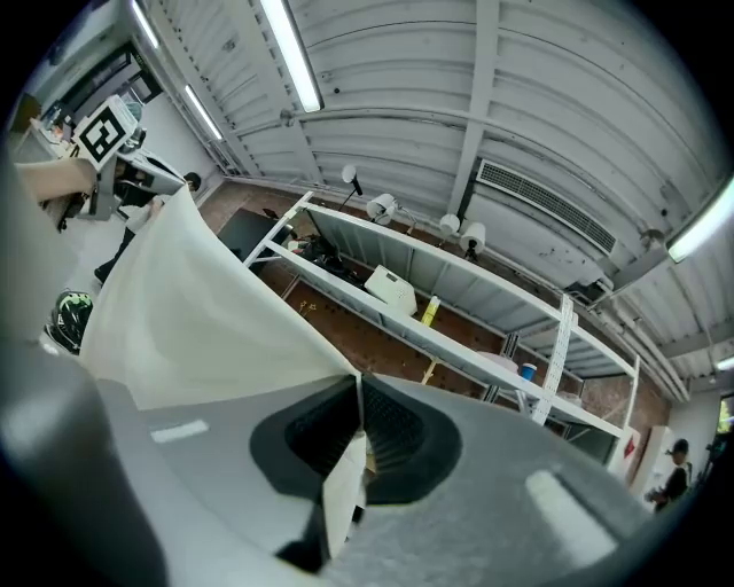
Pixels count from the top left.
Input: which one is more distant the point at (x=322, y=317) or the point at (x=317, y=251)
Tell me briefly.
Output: The point at (x=322, y=317), by depth.
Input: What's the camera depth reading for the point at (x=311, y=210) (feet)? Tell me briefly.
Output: About 4.0 ft.
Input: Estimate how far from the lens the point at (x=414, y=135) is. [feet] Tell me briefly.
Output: Close to 3.9 ft.
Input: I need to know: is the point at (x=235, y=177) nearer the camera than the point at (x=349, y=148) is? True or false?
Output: false
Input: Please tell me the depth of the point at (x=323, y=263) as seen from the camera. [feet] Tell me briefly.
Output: Depth: 3.1 ft.
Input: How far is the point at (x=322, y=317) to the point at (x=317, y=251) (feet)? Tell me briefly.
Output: Around 2.1 ft.
